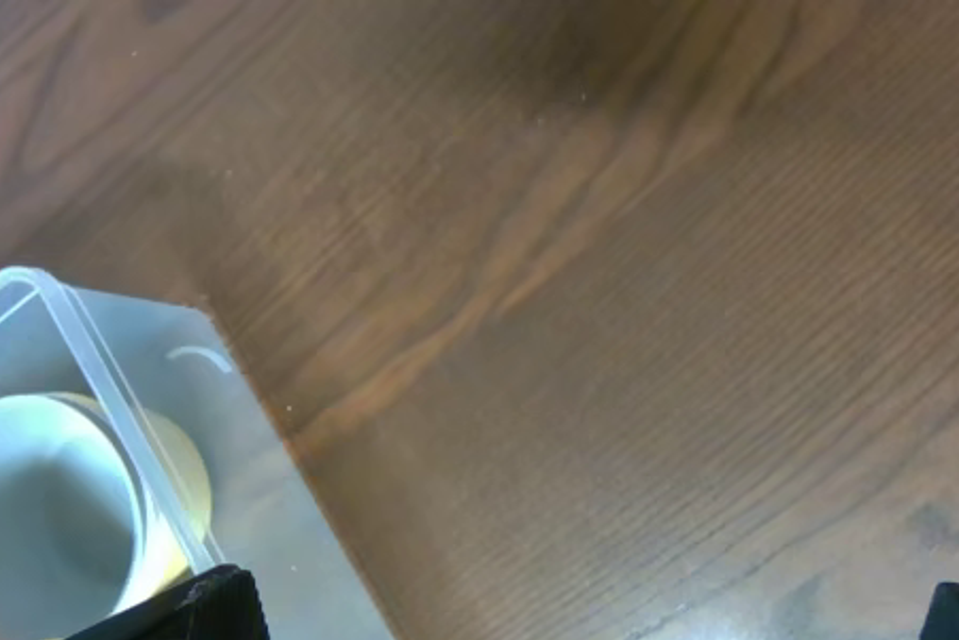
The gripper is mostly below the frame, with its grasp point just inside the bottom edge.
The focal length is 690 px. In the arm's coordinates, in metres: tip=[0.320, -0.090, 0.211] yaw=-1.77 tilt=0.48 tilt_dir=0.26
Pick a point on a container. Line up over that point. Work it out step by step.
Container: pixel (39, 337)
Spot straight below the gripper: (694, 455)
Gap right in the picture ≈ -0.293 m
Gap up in the picture ≈ 0.053 m
Picture right, in the arm's axes = (cos(yaw), sin(yaw)) = (cos(-1.77), sin(-1.77)) = (-0.198, -0.980)
Picture up, in the arm's axes = (-sin(yaw), cos(yaw)) = (0.980, -0.198)
Move = gap right × picture right + gap up × picture up = -0.293 × (-0.198, -0.980) + 0.053 × (0.980, -0.198) = (0.110, 0.277) m
New position = tip + move = (0.320, -0.090) + (0.110, 0.277) = (0.430, 0.187) m
Length of the move = √(0.110² + 0.277²) = 0.298 m
Lined up before the move (within 0.02 m)? 0.298 ≥ 0.02, so no
